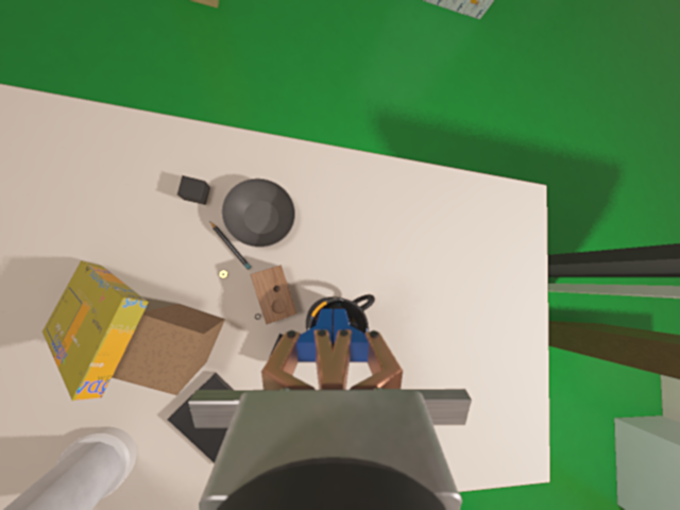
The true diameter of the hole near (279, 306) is 2 cm.
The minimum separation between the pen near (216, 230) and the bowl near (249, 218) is 2 cm.
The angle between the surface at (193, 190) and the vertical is 90 degrees.
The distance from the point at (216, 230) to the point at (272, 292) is 15 cm.
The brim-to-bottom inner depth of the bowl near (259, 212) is 3 cm.
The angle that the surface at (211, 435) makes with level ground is 0 degrees.
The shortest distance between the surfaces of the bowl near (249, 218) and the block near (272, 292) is 3 cm.
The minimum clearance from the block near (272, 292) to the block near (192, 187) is 14 cm.
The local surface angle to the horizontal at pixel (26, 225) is 0 degrees.
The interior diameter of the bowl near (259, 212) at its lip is 11 cm.
